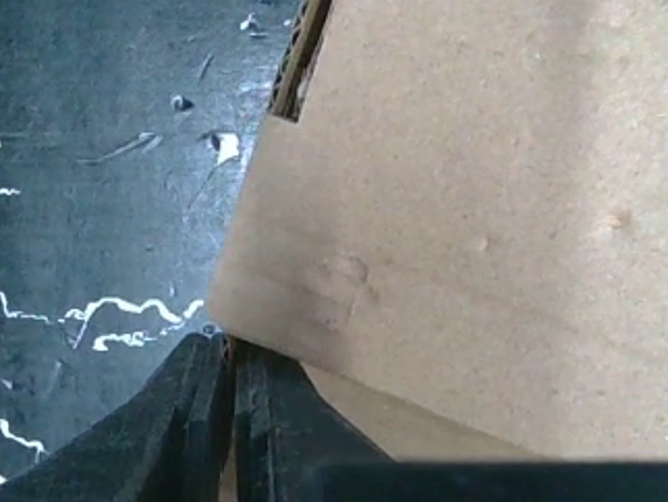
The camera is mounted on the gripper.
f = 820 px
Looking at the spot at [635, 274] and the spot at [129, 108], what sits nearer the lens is the spot at [635, 274].
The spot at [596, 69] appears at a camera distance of 10.4 centimeters.
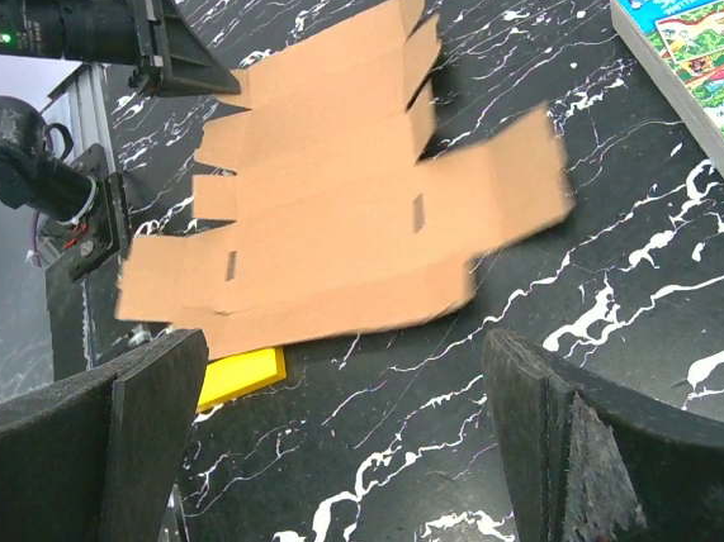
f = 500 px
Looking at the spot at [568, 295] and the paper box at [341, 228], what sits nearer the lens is the spot at [568, 295].
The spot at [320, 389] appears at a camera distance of 34.7 centimeters.
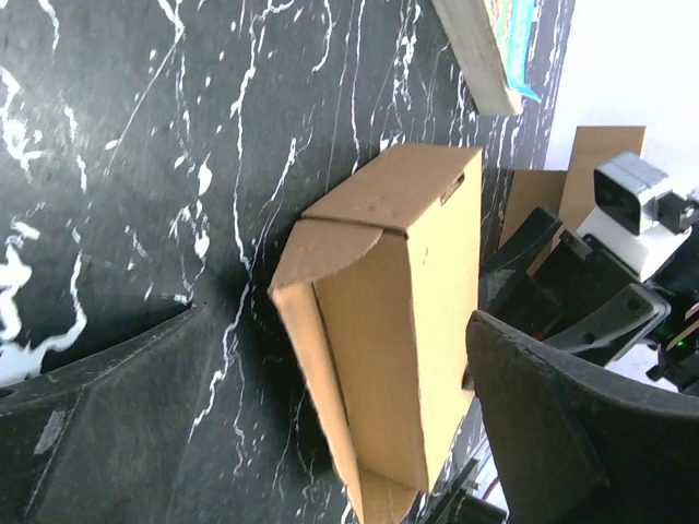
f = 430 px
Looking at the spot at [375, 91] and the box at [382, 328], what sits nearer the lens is the box at [382, 328].
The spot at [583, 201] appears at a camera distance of 41.8 centimeters.
